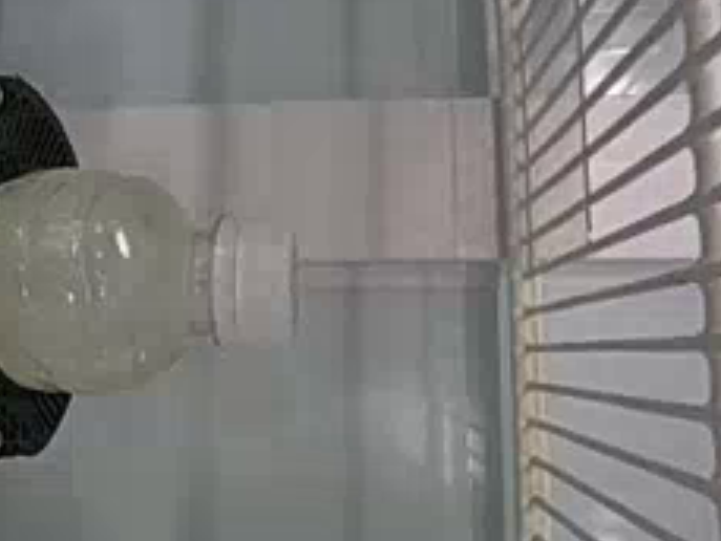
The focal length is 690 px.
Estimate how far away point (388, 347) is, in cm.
35.1
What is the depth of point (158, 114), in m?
0.35
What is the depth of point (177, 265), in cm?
15.0
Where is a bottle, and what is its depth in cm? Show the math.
Location: (55, 275)
Edge pixels: (12, 180), (12, 379)
Span in pixels = 379 − 180 = 199 px
True span ≈ 4.4 cm
Depth = focal length × true span ÷ span in pixels = 690 × 4.4 ÷ 199 = 15.3 cm
